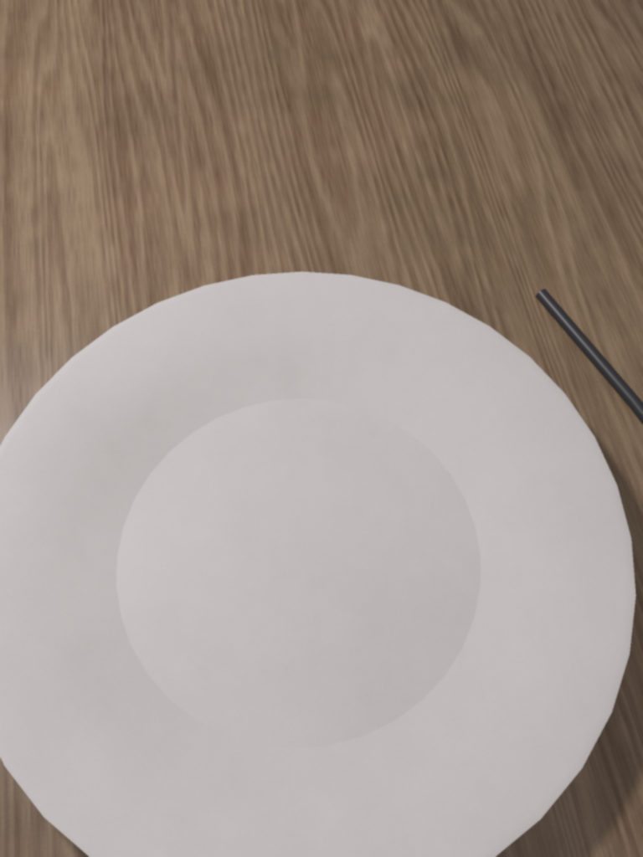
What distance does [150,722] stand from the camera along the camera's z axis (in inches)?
11.74

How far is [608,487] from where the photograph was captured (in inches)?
12.61

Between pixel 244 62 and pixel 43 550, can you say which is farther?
pixel 244 62

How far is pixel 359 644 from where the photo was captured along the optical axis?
0.313 meters

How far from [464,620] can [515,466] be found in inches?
2.52

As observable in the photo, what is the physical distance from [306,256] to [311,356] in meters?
0.062

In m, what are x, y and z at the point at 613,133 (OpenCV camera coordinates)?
(0.148, -0.150, 0.436)

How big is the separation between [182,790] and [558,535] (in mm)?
160

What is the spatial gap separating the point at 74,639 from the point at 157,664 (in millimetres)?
31

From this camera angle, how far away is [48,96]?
1.485 feet

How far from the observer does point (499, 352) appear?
350 mm

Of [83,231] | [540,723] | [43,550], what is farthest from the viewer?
[83,231]

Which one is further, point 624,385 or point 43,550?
point 624,385

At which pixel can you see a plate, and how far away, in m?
(306, 580), 0.325 m

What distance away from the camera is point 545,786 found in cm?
27.3

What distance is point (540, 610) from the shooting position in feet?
1.020

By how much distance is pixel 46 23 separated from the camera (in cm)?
48.0

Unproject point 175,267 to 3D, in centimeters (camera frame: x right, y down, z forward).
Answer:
(-6.8, -7.5, 39.9)
